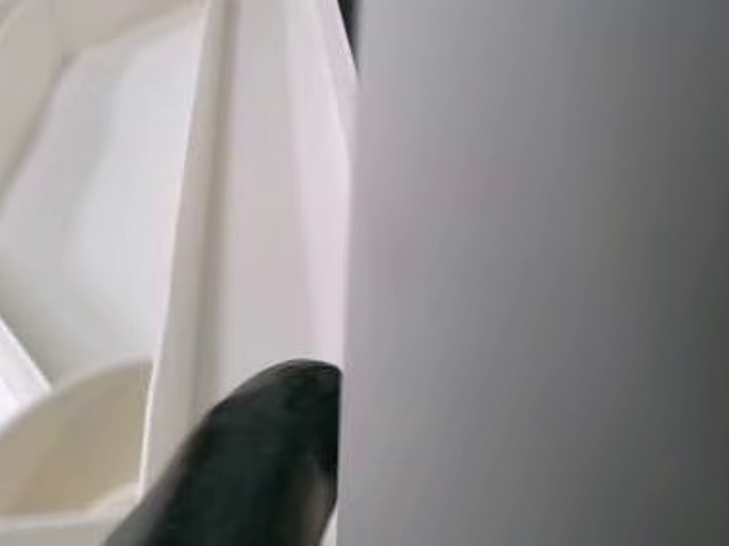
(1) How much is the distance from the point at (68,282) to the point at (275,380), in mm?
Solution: I'd say 133 mm.
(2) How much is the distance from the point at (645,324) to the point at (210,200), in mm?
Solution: I'd say 195 mm.
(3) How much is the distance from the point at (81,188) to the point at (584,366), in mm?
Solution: I'd say 215 mm.
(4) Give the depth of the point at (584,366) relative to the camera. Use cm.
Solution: Looks like 4.7 cm.
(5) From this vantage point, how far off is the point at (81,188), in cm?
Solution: Roughly 23.7 cm from the viewpoint.
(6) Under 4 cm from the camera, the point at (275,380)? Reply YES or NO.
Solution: NO
